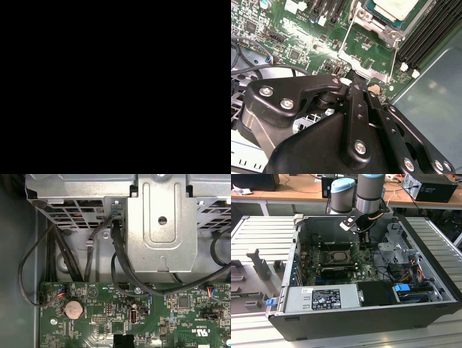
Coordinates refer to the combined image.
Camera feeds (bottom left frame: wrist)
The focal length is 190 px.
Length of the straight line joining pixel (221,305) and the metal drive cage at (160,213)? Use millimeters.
around 143 mm
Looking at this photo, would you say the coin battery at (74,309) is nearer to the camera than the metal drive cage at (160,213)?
no
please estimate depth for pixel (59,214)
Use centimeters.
around 17.2 cm
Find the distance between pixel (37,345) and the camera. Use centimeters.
around 19.9 cm
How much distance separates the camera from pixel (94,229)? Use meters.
around 0.222 m
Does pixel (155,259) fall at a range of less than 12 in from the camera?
yes
